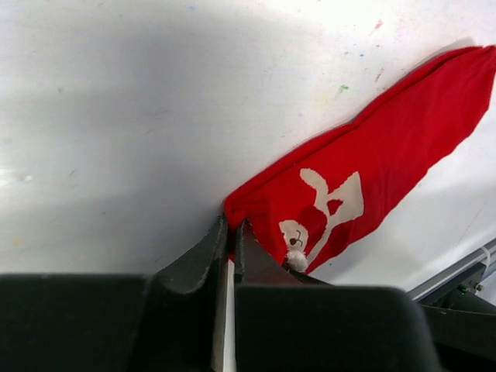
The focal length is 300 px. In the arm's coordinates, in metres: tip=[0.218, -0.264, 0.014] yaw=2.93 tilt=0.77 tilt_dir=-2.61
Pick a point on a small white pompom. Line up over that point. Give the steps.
Small white pompom: at (297, 260)
Where the gripper would land: (228, 219)
Gap right in the picture ≈ 0.035 m
Gap up in the picture ≈ -0.029 m
Picture right, in the arm's axes = (cos(yaw), sin(yaw)) = (cos(2.93), sin(2.93)) = (-0.978, 0.210)
Picture up, in the arm's axes = (-sin(yaw), cos(yaw)) = (-0.210, -0.978)
Move = gap right × picture right + gap up × picture up = 0.035 × (-0.978, 0.210) + (-0.029) × (-0.210, -0.978) = (-0.028, 0.036) m
New position = tip + move = (0.218, -0.264) + (-0.028, 0.036) = (0.190, -0.228) m
Length of the move = √((-0.028)² + 0.036²) = 0.046 m
Lined up before the move (within 0.02 m)? 0.046 ≥ 0.02, so no
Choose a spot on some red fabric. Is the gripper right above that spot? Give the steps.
Red fabric: at (415, 123)
Where the gripper would land: (228, 219)
Gap right in the picture ≈ 0.134 m
Gap up in the picture ≈ 0.038 m
Picture right, in the arm's axes = (cos(yaw), sin(yaw)) = (cos(2.93), sin(2.93)) = (-0.978, 0.210)
Picture up, in the arm's axes = (-sin(yaw), cos(yaw)) = (-0.210, -0.978)
Move = gap right × picture right + gap up × picture up = 0.134 × (-0.978, 0.210) + 0.038 × (-0.210, -0.978) = (-0.139, -0.009) m
New position = tip + move = (0.218, -0.264) + (-0.139, -0.009) = (0.079, -0.273) m
Length of the move = √((-0.139)² + (-0.009)²) = 0.139 m
Lined up (within 0.02 m)? 0.139 ≥ 0.02, so no
